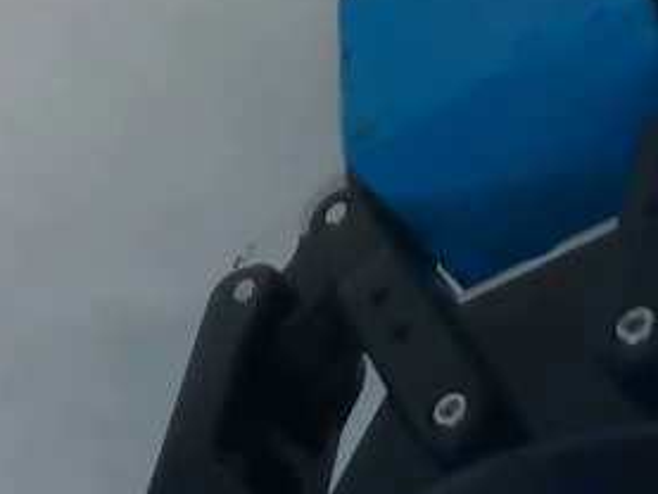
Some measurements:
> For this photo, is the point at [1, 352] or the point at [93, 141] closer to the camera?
The point at [93, 141] is in front.
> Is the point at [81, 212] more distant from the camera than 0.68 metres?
No.
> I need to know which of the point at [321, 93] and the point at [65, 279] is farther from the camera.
The point at [65, 279] is further away.
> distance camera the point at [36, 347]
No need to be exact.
The camera is 0.54 metres from the point at [36, 347].
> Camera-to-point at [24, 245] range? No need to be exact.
I'd estimate 0.50 metres.
